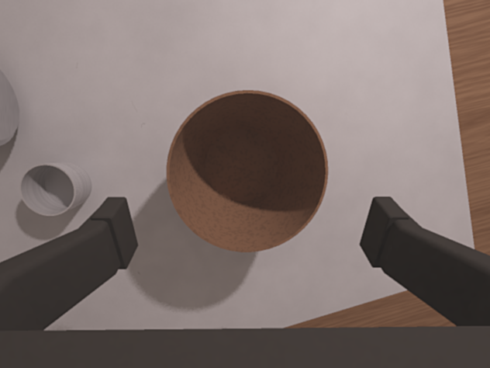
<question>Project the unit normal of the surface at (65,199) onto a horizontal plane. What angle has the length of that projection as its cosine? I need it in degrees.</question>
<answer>around 90 degrees</answer>
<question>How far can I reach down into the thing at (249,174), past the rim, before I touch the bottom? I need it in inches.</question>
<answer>around 2.7 inches</answer>
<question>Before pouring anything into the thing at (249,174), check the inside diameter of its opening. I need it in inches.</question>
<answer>around 3.7 inches</answer>
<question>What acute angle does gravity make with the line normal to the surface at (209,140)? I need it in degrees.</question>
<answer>around 67 degrees</answer>
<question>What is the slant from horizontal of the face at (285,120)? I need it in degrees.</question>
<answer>around 79 degrees</answer>
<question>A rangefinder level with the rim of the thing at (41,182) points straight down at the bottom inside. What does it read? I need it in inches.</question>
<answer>around 0.9 inches</answer>
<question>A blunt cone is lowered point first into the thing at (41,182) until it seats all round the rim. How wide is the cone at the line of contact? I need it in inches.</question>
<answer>around 1.4 inches</answer>
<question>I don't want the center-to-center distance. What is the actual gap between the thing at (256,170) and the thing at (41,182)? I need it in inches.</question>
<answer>around 3.1 inches</answer>
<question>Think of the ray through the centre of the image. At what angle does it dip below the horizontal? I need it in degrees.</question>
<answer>around 81 degrees</answer>
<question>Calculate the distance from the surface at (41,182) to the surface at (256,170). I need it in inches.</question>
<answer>around 6.7 inches</answer>
